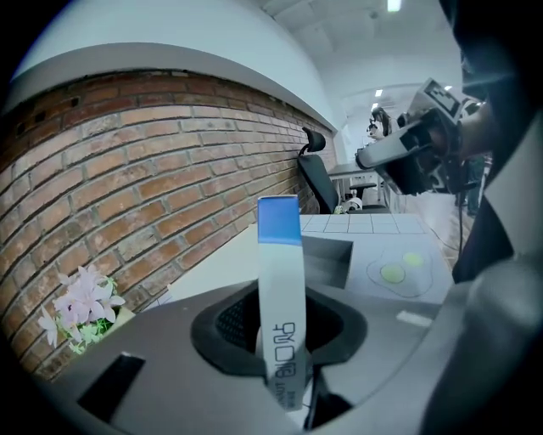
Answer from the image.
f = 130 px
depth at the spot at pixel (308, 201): 1075 millimeters
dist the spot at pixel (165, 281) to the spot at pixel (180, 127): 487 millimeters
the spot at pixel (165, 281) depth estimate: 290 millimeters
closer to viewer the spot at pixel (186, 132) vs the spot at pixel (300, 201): the spot at pixel (186, 132)
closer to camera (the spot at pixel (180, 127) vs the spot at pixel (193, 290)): the spot at pixel (193, 290)
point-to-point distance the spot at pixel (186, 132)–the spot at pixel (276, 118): 626 millimeters
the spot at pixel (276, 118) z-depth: 730 millimeters
